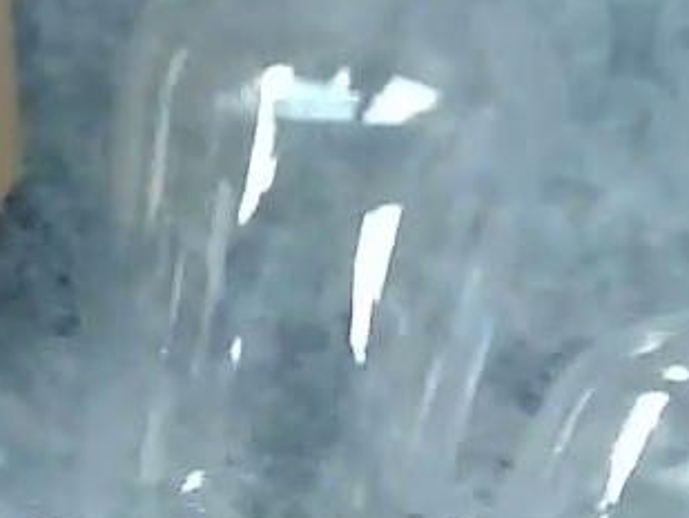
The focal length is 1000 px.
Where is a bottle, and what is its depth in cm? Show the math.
Pixel: (297, 320)
Opposite edges: (97, 318), (481, 358)
Size in the image = sqrt((481 - 97)**2 + (358 - 318)**2) = 386 px
Real size ~ 4.9 cm
Distance = focal length * real size / size in the image = 1000 * 4.9 / 386 = 12.7 cm
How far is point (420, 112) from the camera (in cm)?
11.3
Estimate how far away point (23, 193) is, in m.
0.12
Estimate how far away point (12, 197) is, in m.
0.12
